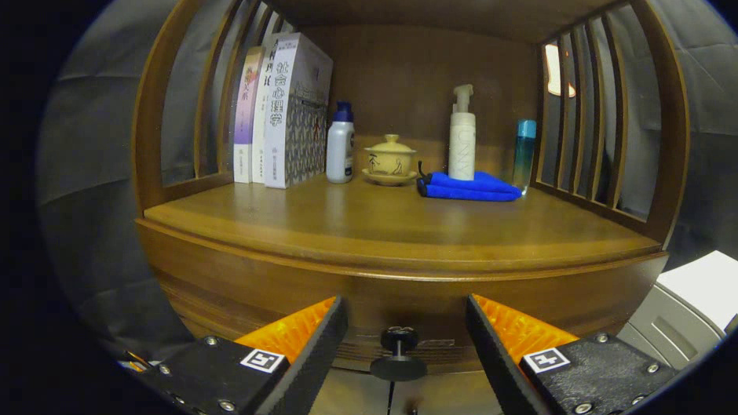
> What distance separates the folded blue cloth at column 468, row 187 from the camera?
~31.7cm.
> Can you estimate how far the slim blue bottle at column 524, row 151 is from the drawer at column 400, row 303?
~35.8cm.
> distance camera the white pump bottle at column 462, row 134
~37.2cm.
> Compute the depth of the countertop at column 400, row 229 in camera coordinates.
~20.9cm.
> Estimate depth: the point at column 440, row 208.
~27.4cm.
